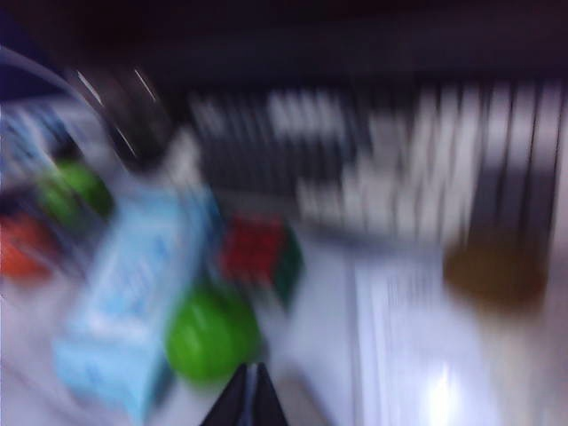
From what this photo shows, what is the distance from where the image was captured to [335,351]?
35.8cm

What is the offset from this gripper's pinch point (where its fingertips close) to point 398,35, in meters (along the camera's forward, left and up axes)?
(0.157, -0.077, 0.147)

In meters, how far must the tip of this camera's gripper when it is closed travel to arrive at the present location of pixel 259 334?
0.273

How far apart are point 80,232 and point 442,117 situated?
45.1 centimetres

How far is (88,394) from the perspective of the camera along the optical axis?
38.7 centimetres

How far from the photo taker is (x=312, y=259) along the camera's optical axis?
0.424 metres

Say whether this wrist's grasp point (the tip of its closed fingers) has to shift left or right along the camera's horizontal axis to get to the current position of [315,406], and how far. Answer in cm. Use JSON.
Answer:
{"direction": "right", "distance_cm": 2.9}

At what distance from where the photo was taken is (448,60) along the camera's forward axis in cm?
25.5

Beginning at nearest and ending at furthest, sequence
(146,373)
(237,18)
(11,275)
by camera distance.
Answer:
(237,18) < (146,373) < (11,275)

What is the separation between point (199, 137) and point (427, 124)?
0.936 ft

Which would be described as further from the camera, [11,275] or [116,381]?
[11,275]

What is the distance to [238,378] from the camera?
0.088 meters

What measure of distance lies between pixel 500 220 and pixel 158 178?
1.437 ft

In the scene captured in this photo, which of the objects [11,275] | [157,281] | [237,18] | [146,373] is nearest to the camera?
[237,18]

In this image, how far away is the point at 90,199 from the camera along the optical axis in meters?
0.515

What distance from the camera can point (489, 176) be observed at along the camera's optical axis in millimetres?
359

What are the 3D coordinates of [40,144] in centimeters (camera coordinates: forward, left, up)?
(56.2, 34.5, 9.4)

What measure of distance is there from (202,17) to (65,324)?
382mm

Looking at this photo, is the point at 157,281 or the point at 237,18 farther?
the point at 157,281

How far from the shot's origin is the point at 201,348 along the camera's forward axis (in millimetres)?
320

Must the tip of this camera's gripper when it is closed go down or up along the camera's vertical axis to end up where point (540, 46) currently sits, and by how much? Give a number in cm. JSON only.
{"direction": "up", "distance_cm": 13.0}

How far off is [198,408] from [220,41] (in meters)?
0.315

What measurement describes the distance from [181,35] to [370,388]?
32.0 centimetres

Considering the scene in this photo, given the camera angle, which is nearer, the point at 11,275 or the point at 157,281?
the point at 157,281

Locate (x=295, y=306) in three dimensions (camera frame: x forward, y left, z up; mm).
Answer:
(398, -7, -94)

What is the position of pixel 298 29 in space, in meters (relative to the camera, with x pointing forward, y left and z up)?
(0.276, -0.006, 0.124)

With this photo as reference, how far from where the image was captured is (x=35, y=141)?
1.834 ft
